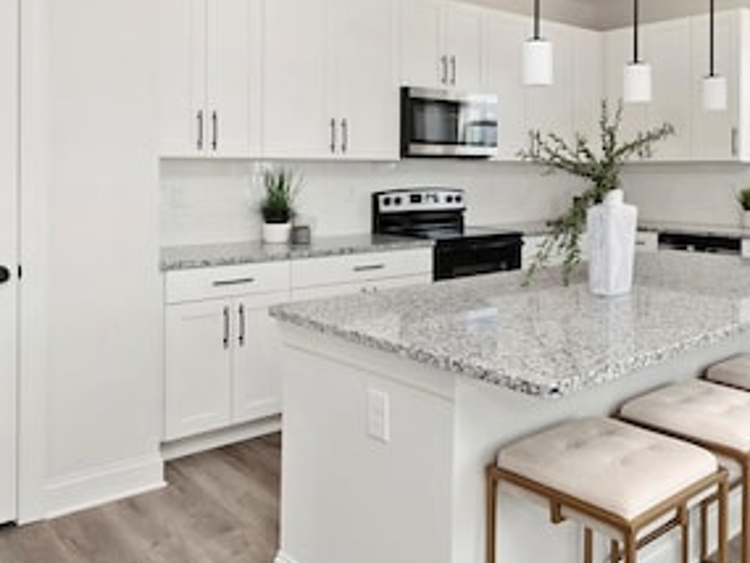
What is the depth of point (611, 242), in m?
2.520
